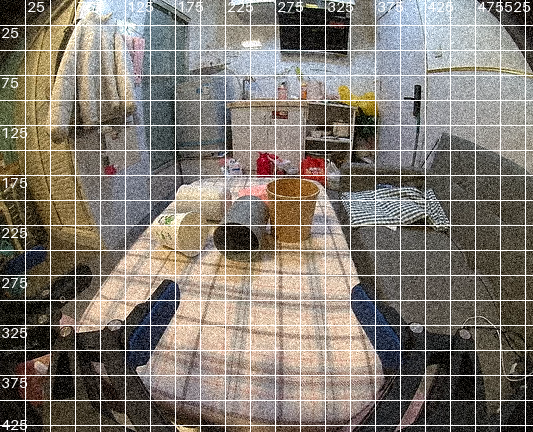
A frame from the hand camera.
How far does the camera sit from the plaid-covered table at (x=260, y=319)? Its depth is about 22.3 cm.
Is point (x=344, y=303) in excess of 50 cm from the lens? no
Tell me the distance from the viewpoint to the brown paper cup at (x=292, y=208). Its depth is about 31.1 cm.
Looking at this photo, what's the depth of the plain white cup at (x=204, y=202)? 37.5 cm from the camera.
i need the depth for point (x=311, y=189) I'd estimate 35.1 cm.
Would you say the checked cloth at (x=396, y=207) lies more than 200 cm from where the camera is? no
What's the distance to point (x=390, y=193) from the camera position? Depth: 87.6 cm.
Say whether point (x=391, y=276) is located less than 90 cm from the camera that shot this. yes
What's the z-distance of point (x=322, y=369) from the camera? That's 16.5 cm.
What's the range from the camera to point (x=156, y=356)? Close to 16.9 cm.
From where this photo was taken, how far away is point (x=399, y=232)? The camera is 70.5 cm from point (x=399, y=232).
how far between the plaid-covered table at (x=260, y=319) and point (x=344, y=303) About 10.9 cm, straight-line.
